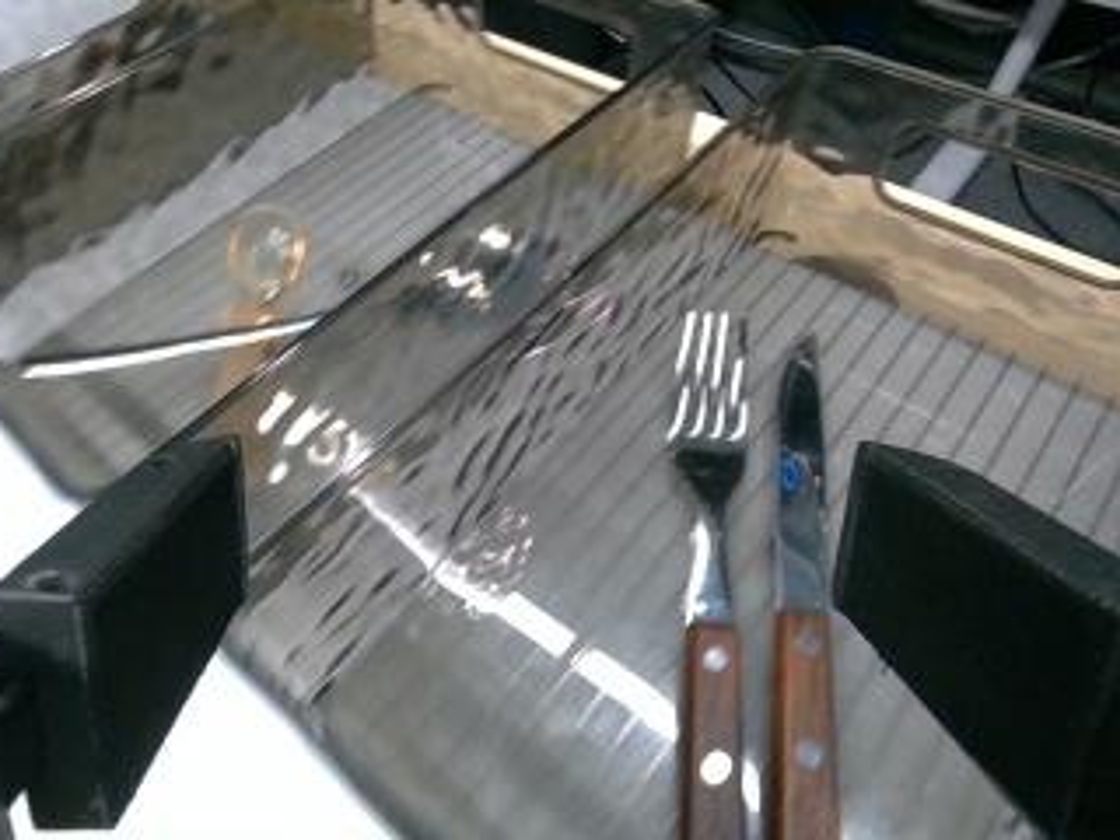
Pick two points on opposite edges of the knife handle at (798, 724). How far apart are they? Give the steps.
Actual span ≈ 1.4 cm
Endpoints: (775, 724), (831, 724)
Span in pixels = 831 - 775 = 56 px
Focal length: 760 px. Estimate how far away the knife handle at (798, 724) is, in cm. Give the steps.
Depth = focal length × actual span / span in pixels = 760 × 1.4 / 56 = 19.0 cm
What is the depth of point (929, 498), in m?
0.082
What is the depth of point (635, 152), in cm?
26.9
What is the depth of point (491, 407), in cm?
20.0
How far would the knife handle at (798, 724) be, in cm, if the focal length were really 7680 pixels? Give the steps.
Depth = focal length × actual span / span in pixels = 7680 × 1.4 / 56 = 192.0 cm
